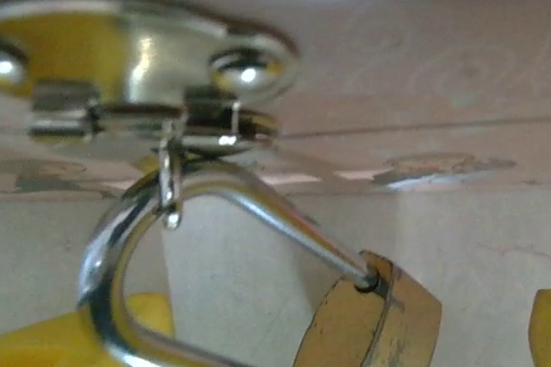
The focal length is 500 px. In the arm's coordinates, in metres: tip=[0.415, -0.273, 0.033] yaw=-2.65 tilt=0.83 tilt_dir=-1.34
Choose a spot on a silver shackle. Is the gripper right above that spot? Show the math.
Silver shackle: pixel (115, 269)
Going straight down, the gripper lands at: (350, 319)
Gap right in the picture: about -0.037 m
Gap up in the picture: about 0.006 m
Picture right, in the arm's axes = (cos(yaw), sin(yaw)) = (cos(-2.65), sin(-2.65)) = (-0.882, -0.472)
Picture up, in the arm's axes = (-sin(yaw), cos(yaw)) = (0.472, -0.882)
Move = gap right * picture right + gap up * picture up = -0.037 * (-0.882, -0.472) + 0.006 * (0.472, -0.882) = (0.035, 0.012) m
New position = tip + move = (0.415, -0.273) + (0.035, 0.012) = (0.450, -0.261) m
Distance to move = sqrt(0.035^2 + 0.012^2) = 0.037 m
Lined up (within 0.02 m)? 0.037 >= 0.02, so no
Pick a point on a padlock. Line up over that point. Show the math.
Padlock: pixel (372, 357)
Going straight down, the gripper lands at: (350, 319)
Gap right in the picture: about 0.000 m
Gap up in the picture: about -0.006 m
Picture right, in the arm's axes = (cos(yaw), sin(yaw)) = (cos(-2.65), sin(-2.65)) = (-0.882, -0.472)
Picture up, in the arm's axes = (-sin(yaw), cos(yaw)) = (0.472, -0.882)
Move = gap right * picture right + gap up * picture up = 0.000 * (-0.882, -0.472) + (-0.006) * (0.472, -0.882) = (-0.003, 0.005) m
New position = tip + move = (0.415, -0.273) + (-0.003, 0.005) = (0.412, -0.268) m
Distance to move = sqrt((-0.003)^2 + 0.005^2) = 0.006 m
Lined up to begin with (within 0.02 m)? 0.006 < 0.02, so yes
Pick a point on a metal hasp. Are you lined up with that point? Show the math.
Metal hasp: pixel (140, 68)
Going straight down, the gripper lands at: (350, 319)
Gap right in the picture: about -0.035 m
Gap up in the picture: about 0.022 m
Picture right, in the arm's axes = (cos(yaw), sin(yaw)) = (cos(-2.65), sin(-2.65)) = (-0.882, -0.472)
Picture up, in the arm's axes = (-sin(yaw), cos(yaw)) = (0.472, -0.882)
Move = gap right * picture right + gap up * picture up = -0.035 * (-0.882, -0.472) + 0.022 * (0.472, -0.882) = (0.041, -0.003) m
New position = tip + move = (0.415, -0.273) + (0.041, -0.003) = (0.456, -0.276) m
Distance to move = sqrt(0.041^2 + (-0.003)^2) = 0.041 m
Lined up (within 0.02 m)? 0.041 >= 0.02, so no
